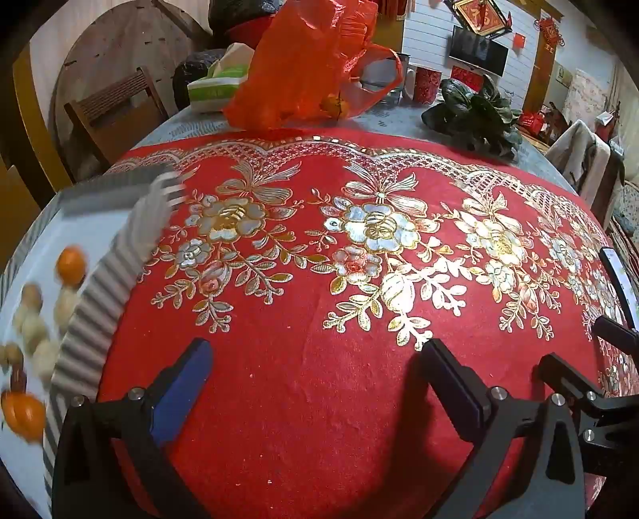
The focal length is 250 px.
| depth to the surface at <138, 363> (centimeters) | 10 |
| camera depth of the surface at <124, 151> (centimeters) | 52 |
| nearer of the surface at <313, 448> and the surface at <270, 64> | surface at <313, 448> |
